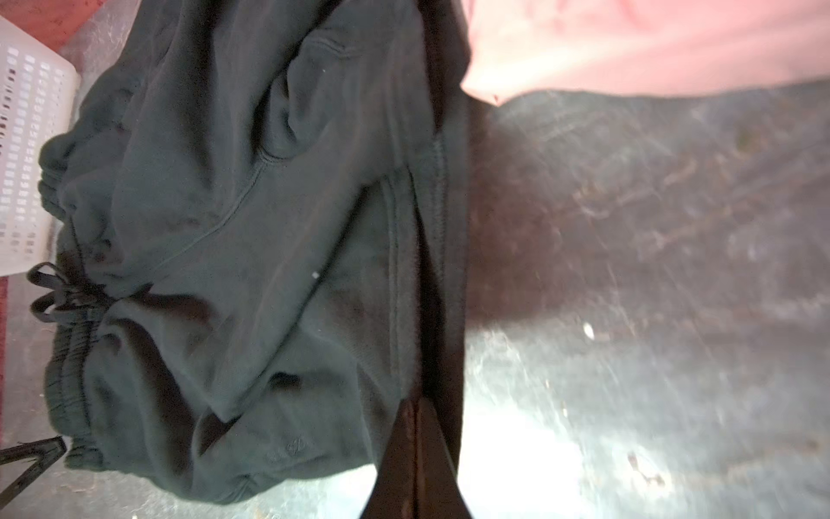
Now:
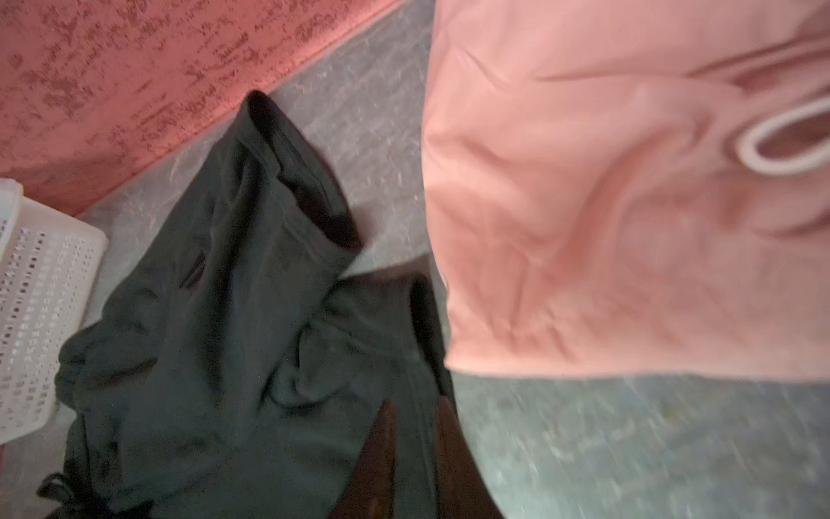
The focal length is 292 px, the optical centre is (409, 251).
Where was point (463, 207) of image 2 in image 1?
out of view
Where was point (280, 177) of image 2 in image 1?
out of view
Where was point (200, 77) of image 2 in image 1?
out of view
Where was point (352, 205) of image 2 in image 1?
out of view
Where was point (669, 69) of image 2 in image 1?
out of view
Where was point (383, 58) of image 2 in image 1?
out of view
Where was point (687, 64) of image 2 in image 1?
out of view
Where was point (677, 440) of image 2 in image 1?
[752, 173]
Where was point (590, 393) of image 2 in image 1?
[641, 137]
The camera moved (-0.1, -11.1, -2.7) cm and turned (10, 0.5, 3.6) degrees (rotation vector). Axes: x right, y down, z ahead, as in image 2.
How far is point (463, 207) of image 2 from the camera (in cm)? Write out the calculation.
In image 1: out of view, so can't triangulate
Estimated depth ≈ 20.1 cm
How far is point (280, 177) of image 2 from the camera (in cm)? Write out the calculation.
In image 1: out of view, so can't triangulate
Estimated depth ≈ 31.2 cm
